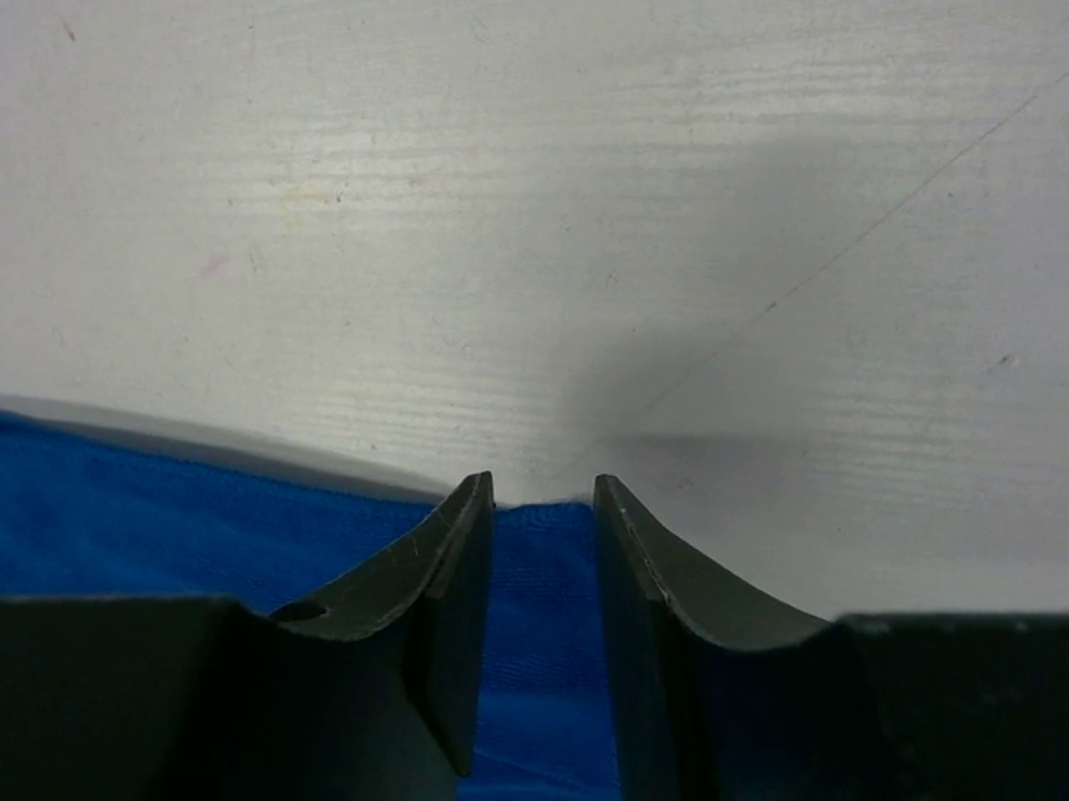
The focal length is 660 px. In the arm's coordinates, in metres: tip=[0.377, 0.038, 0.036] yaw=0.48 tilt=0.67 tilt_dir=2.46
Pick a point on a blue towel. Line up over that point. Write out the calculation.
Blue towel: at (97, 518)
Spot straight below the gripper: (572, 454)
Error right in the picture ≈ -0.167 m
Error up in the picture ≈ -0.038 m
Picture right, in the arm's axes = (cos(yaw), sin(yaw)) = (cos(0.48), sin(0.48)) = (0.887, 0.462)
Picture up, in the arm's axes = (-sin(yaw), cos(yaw)) = (-0.462, 0.887)
Move = error right × picture right + error up × picture up = -0.167 × (0.887, 0.462) + (-0.038) × (-0.462, 0.887) = (-0.131, -0.111) m
New position = tip + move = (0.377, 0.038) + (-0.131, -0.111) = (0.246, -0.073) m
Distance to move = √((-0.131)² + (-0.111)²) = 0.172 m
Lined up before the move (within 0.02 m)? 0.172 ≥ 0.02, so no
